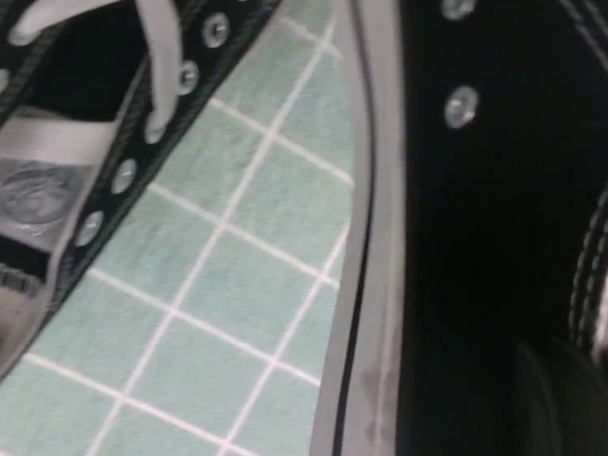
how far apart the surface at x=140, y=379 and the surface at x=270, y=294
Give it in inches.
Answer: 2.4 inches
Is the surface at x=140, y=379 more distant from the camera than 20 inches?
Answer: no
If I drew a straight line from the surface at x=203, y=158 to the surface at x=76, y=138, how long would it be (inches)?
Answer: 3.2 inches
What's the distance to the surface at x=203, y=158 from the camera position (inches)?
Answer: 11.2 inches
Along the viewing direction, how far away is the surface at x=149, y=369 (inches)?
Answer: 11.6 inches
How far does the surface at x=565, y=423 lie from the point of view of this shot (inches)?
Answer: 3.7 inches
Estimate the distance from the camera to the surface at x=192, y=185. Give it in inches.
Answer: 11.2 inches
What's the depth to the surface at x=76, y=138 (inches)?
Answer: 8.2 inches
